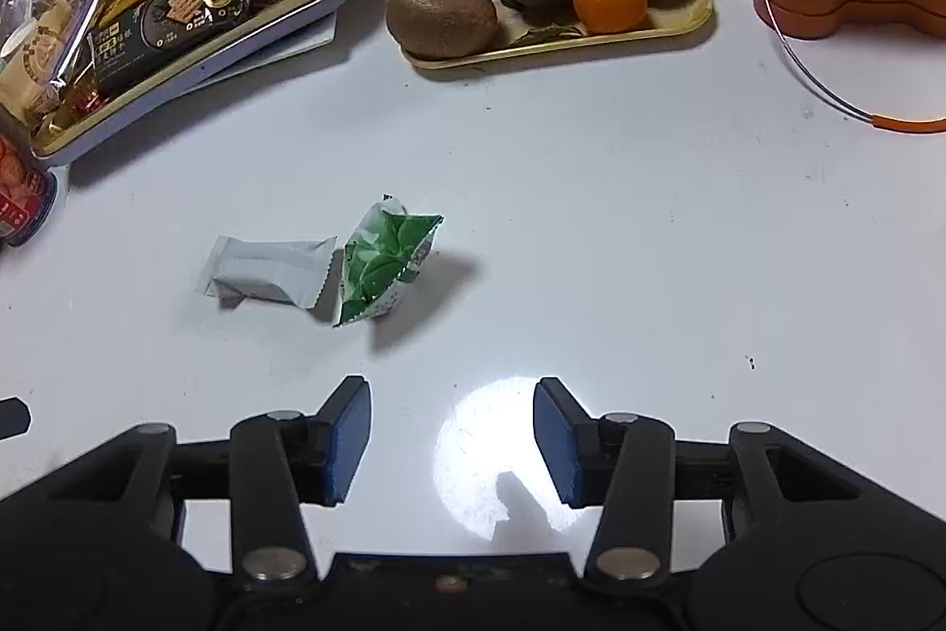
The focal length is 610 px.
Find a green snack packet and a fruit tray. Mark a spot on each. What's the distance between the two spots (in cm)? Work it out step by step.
Green snack packet: at (388, 257), depth ~ 26.5 cm
Fruit tray: at (695, 18), depth ~ 30.5 cm
Difference in the image plane ~ 21.2 cm
Depth difference = 30.5 - 26.5 = 4.0 cm
Total distance = sqrt(difference in the image plane**2 + depth difference**2) = sqrt(21.2**2 + 4.0**2) = 21.6 cm
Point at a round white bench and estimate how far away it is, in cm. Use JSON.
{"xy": [602, 215], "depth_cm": 27.9}
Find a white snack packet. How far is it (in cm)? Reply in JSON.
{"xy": [268, 270], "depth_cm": 29.2}
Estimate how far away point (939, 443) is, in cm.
17.9
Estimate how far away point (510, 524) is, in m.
0.224
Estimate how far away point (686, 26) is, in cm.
30.0
